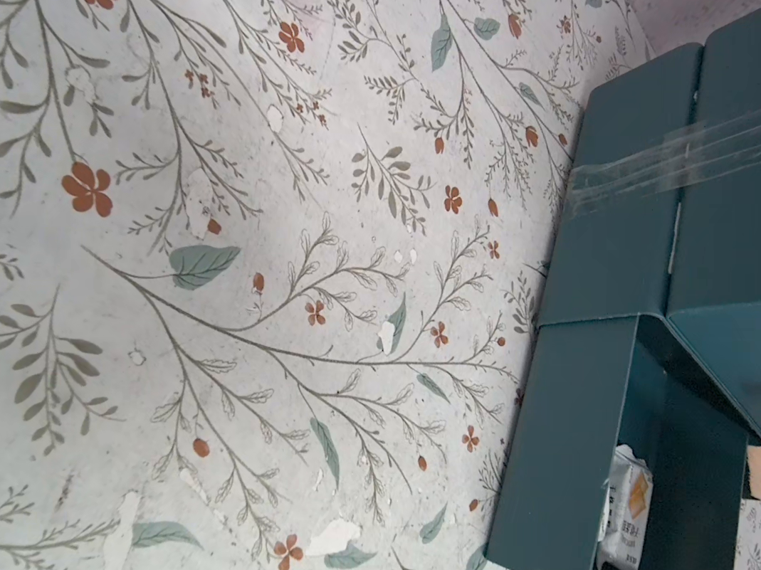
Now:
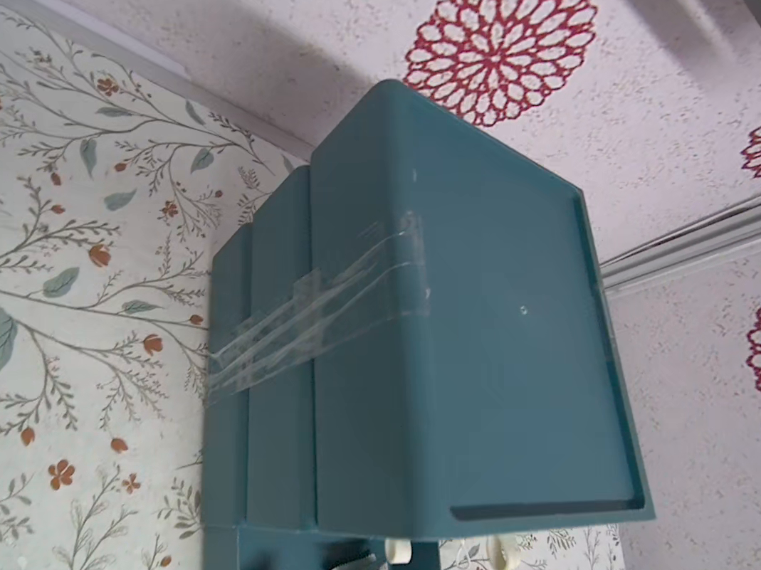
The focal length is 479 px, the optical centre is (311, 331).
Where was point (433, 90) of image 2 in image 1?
out of view
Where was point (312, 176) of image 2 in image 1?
out of view
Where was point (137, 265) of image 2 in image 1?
[535, 55]
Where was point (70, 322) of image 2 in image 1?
[485, 68]
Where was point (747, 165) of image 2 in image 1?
out of view
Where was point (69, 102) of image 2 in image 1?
out of view
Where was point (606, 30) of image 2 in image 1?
out of view
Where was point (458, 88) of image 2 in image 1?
out of view
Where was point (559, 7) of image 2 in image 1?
out of view
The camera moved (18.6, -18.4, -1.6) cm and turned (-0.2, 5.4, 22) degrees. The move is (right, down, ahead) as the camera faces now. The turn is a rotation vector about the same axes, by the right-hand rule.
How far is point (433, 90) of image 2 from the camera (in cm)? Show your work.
Same point in image 1: out of view, so can't triangulate
Depth ~ 49.3 cm
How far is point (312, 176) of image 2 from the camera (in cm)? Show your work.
Same point in image 1: out of view, so can't triangulate
Depth ~ 28.8 cm
